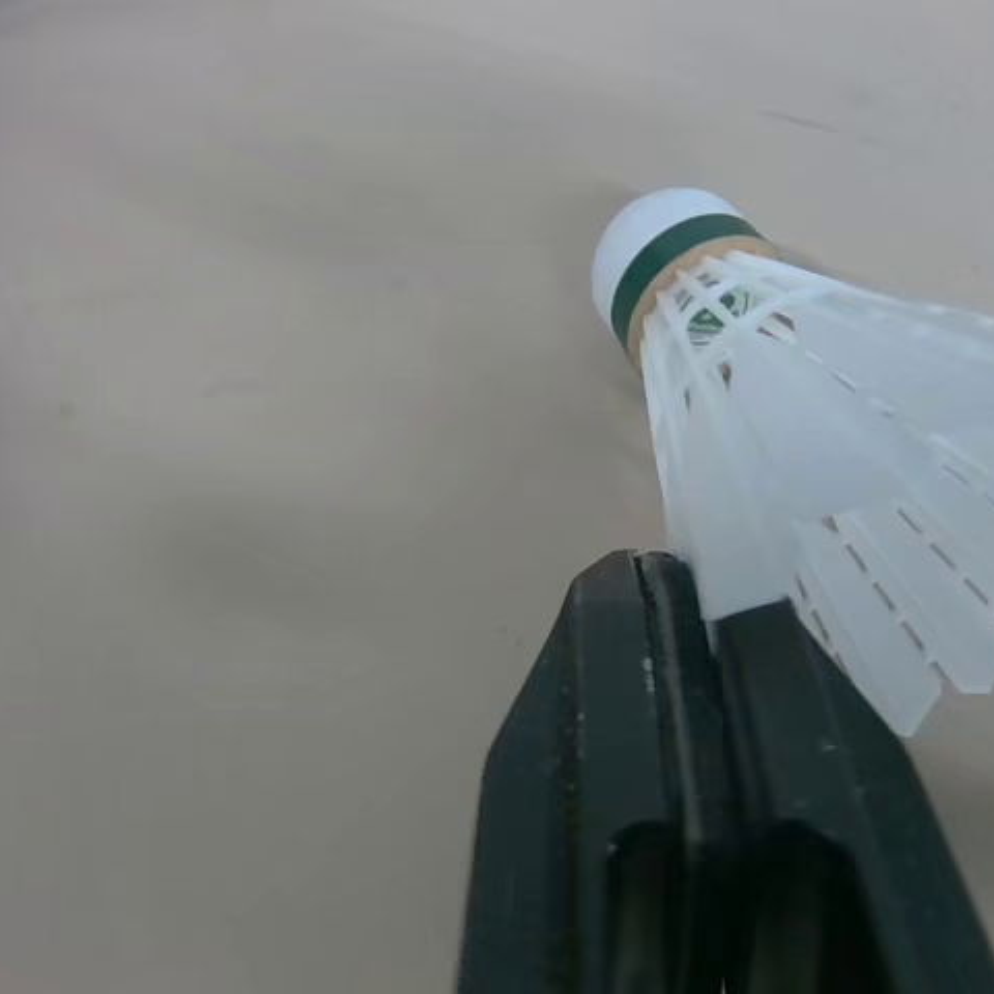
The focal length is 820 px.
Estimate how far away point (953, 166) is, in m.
0.160
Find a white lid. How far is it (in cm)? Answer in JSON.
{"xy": [661, 208], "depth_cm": 12.9}
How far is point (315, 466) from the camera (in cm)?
12.7
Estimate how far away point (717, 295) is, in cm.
11.5
